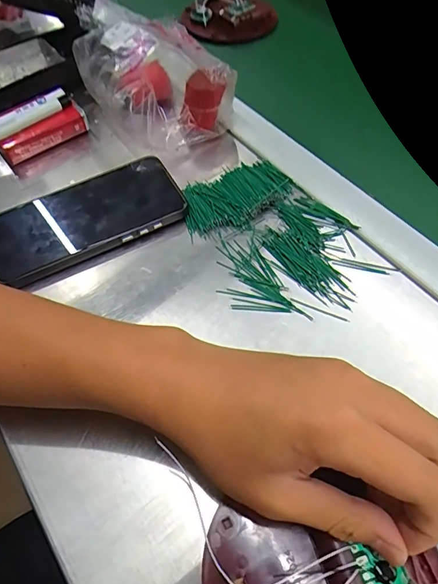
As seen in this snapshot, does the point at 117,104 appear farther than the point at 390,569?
Yes

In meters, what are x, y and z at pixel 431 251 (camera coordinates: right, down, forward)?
(0.167, -0.032, 0.327)

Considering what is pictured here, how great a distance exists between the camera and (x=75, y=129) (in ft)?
1.37

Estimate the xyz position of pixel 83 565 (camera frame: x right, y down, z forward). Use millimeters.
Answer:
(-74, 149, 223)

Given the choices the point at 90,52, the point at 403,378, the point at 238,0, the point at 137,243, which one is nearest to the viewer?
the point at 403,378

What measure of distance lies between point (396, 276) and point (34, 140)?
352 millimetres

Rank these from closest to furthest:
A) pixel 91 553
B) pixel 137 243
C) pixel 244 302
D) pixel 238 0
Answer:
pixel 91 553
pixel 244 302
pixel 137 243
pixel 238 0

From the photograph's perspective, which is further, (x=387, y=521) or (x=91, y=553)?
(x=91, y=553)

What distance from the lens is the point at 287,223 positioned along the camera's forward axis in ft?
1.14

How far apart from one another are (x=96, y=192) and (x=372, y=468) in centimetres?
30.6

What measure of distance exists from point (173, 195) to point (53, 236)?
0.10 meters

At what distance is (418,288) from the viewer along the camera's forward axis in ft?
1.03

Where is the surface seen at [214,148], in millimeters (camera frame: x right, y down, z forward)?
(-4, -146, 424)

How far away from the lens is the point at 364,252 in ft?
1.09

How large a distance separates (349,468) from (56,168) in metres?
0.40

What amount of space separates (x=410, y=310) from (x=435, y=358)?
0.124 ft

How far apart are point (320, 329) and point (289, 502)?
133mm

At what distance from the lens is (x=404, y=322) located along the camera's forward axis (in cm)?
29.7

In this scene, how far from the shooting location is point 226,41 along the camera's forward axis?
0.51m

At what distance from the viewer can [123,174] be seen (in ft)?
1.25

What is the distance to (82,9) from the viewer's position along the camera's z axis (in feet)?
1.45

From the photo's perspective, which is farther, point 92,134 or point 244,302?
point 92,134

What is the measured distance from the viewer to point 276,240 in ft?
1.11
